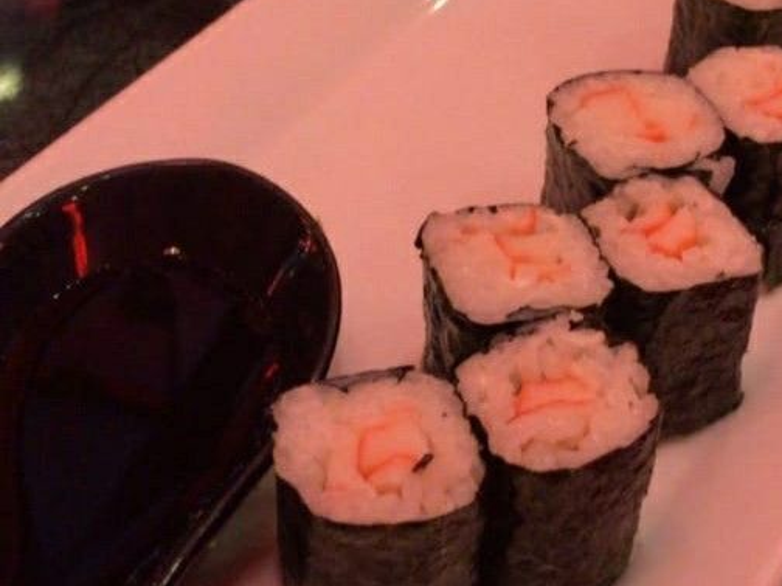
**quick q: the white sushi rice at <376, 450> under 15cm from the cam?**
No

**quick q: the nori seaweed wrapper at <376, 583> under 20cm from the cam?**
No

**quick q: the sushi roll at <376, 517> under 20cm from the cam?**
No

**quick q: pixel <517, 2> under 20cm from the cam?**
No

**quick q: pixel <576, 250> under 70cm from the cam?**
Yes

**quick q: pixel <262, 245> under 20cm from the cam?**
No

